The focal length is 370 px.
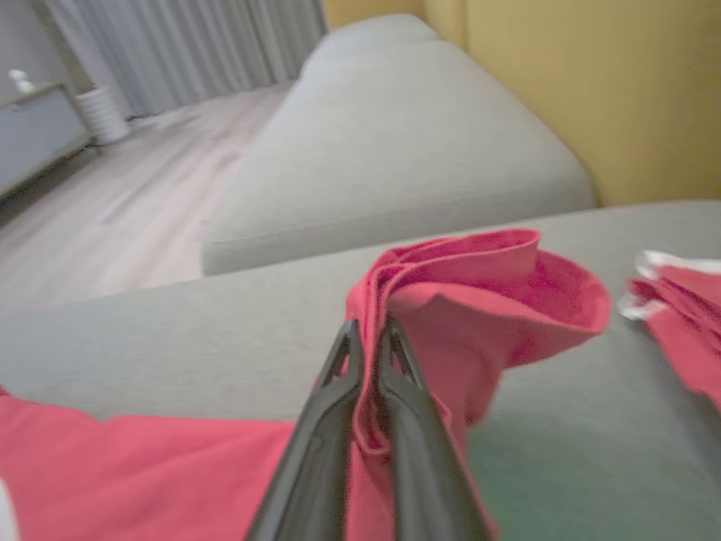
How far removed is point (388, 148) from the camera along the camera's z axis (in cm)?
55.1

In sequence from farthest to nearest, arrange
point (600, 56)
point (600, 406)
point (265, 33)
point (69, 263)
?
1. point (265, 33)
2. point (69, 263)
3. point (600, 56)
4. point (600, 406)

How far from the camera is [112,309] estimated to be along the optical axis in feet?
1.179

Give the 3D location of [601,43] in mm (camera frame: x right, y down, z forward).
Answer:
(291, -274, 450)

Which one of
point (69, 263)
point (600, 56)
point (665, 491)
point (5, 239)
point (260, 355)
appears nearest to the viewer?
point (665, 491)

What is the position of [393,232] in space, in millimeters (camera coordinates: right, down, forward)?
(41, -47, 471)

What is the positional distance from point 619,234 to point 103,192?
233.0 cm

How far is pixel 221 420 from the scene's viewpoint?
0.658 feet

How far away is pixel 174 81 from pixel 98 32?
0.665 meters

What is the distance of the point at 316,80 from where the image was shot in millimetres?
1064

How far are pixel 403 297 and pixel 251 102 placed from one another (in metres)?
3.182

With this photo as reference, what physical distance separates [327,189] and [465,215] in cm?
18.7

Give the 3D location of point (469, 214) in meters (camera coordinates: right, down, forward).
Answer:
(0.133, -0.068, 0.457)

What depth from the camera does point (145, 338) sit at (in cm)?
29.9

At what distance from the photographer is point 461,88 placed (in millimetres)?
730

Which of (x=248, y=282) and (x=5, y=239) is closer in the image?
(x=248, y=282)

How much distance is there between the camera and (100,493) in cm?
16.6

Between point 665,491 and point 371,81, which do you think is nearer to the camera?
point 665,491

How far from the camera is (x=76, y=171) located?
2.469 metres

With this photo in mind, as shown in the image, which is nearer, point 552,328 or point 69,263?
point 552,328

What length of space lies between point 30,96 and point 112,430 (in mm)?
2877

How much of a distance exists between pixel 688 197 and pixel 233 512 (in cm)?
51.8

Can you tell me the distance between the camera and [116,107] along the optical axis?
9.442ft
